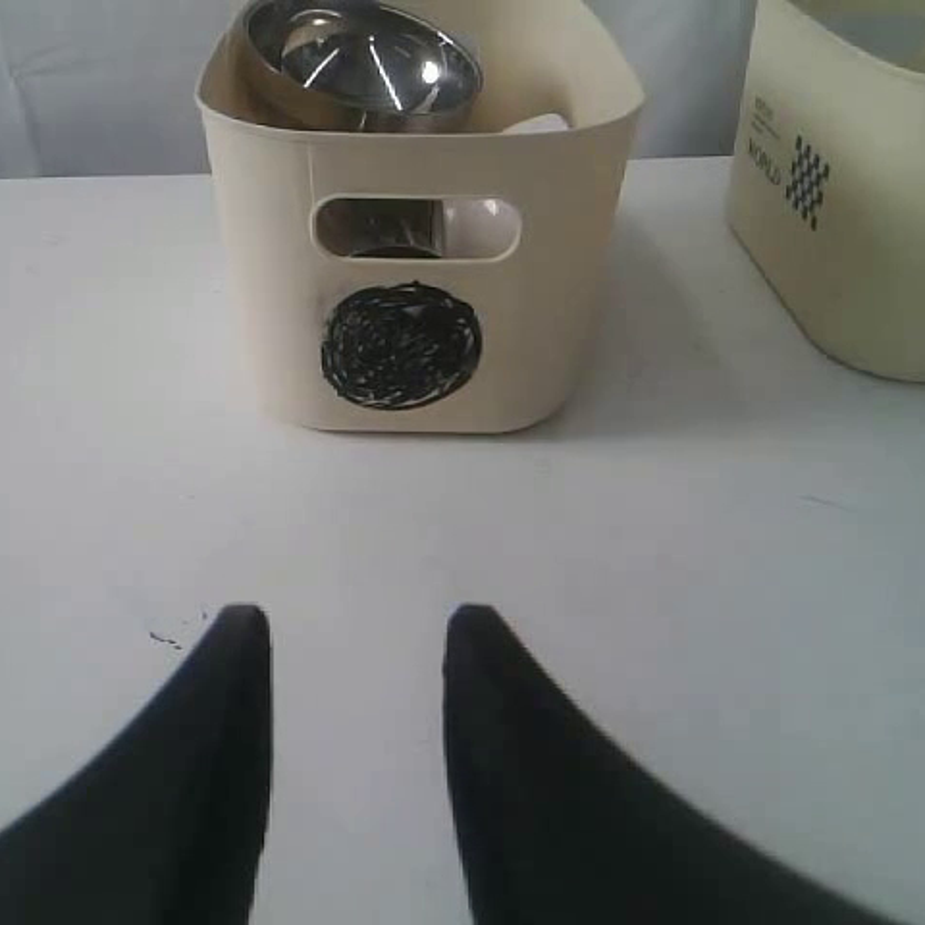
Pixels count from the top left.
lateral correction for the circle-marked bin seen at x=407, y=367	right
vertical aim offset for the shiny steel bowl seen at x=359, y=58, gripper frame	0.07 m up
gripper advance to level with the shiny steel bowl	0.42 m
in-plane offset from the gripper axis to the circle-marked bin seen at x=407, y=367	0.02 m right, then 0.04 m down
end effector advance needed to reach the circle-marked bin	0.27 m
